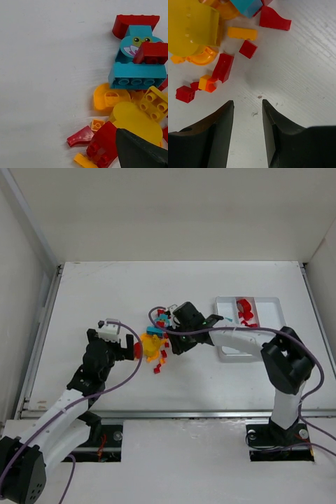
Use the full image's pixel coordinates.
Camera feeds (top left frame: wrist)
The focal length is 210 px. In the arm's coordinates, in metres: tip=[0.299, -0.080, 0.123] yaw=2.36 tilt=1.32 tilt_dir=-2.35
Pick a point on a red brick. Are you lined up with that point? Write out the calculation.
Red brick: at (152, 52)
Where the gripper would land if lowered vertically: (57, 162)
Gap right in the picture ≈ 0.113 m
Gap up in the picture ≈ 0.113 m
Picture right, in the arm's axes = (cos(yaw), sin(yaw)) = (cos(2.36), sin(2.36)) = (-0.710, 0.704)
Picture up, in the arm's axes = (-sin(yaw), cos(yaw)) = (-0.704, -0.710)
Move = gap right × picture right + gap up × picture up = 0.113 × (-0.710, 0.704) + 0.113 × (-0.704, -0.710) = (-0.160, -0.001) m
Goal = tip + move = (0.299, -0.080) + (-0.160, -0.001) = (0.139, -0.081) m
Distance to move = √((-0.160)² + (-0.001)²) = 0.160 m
Lined up (within 0.02 m)? 0.160 ≥ 0.02, so no
